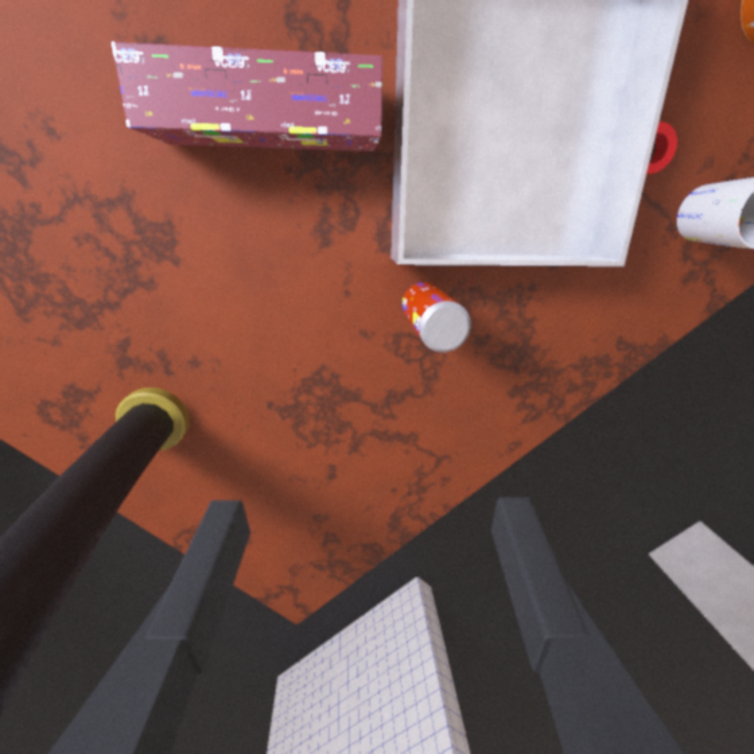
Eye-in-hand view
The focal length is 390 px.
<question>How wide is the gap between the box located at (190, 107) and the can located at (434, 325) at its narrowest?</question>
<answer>160 millimetres</answer>
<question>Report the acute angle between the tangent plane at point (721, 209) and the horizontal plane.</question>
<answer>87 deg</answer>
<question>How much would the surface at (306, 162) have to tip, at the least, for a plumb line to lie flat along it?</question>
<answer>90 deg</answer>
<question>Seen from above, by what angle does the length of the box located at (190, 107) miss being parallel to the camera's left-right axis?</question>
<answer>1 deg</answer>
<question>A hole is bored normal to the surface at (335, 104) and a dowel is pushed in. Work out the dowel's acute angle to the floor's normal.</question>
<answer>0 deg</answer>
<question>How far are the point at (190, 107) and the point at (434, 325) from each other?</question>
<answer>296 millimetres</answer>
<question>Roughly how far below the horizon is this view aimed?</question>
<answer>68 deg</answer>
